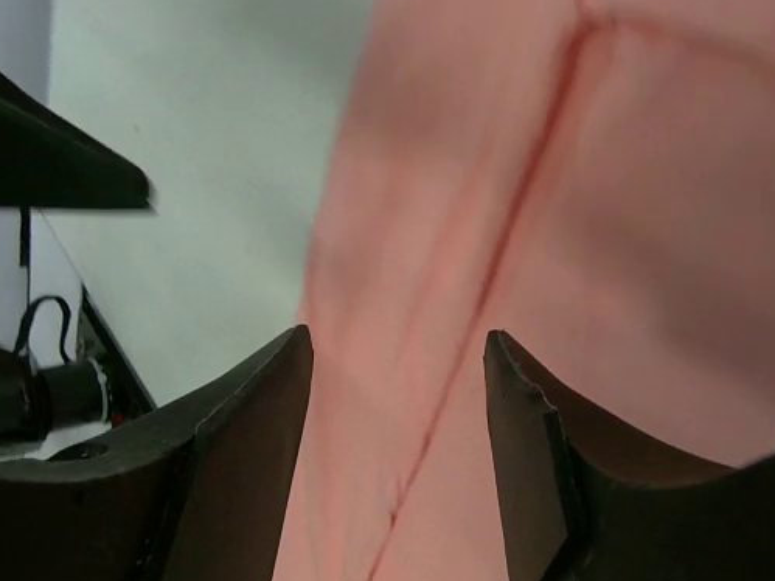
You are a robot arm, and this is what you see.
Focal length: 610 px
1. Does reaching the cloth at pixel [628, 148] mean moving the hand left or right?
right
2. Compute the depth of the cloth in camera coordinates. Use m.
about 0.205 m
